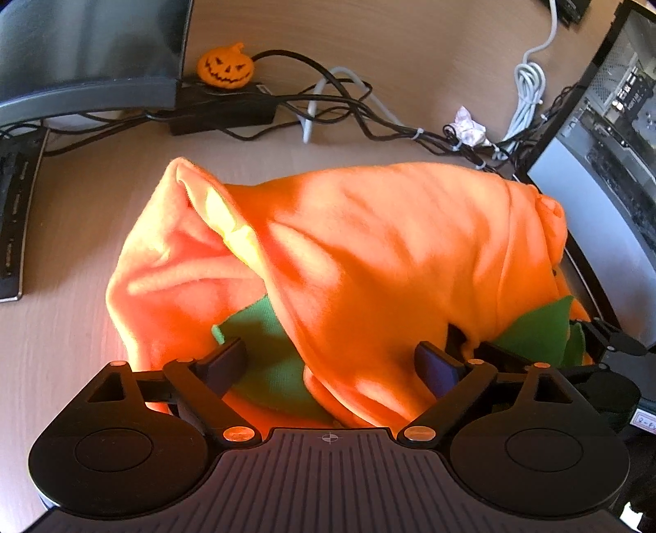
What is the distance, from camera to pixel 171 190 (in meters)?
0.128

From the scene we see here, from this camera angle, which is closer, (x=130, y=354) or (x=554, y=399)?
(x=554, y=399)

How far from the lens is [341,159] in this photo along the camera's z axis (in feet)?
0.956

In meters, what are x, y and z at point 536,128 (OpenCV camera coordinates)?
(0.322, -0.224, 0.361)

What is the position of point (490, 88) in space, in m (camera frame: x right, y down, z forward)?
(0.231, -0.264, 0.339)

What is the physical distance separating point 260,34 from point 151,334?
305 millimetres

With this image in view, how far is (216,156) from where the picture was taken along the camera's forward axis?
242mm

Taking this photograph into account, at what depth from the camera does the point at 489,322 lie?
0.176 meters

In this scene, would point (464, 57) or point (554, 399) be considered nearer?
point (554, 399)

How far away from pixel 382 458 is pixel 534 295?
0.611 feet

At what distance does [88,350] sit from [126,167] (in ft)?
0.513

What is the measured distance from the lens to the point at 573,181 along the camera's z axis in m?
0.309

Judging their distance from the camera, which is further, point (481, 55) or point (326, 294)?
point (481, 55)

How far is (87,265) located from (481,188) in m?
0.266

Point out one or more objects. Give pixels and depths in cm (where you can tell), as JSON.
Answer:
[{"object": "desk", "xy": [74, 230], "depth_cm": 15.9}, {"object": "monitor", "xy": [82, 53]}, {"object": "computer case", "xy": [607, 164]}, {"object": "orange garment", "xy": [369, 254], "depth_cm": 14.9}]

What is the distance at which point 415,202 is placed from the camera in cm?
17.1

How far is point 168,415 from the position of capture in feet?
0.197

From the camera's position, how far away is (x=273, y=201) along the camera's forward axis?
0.488ft
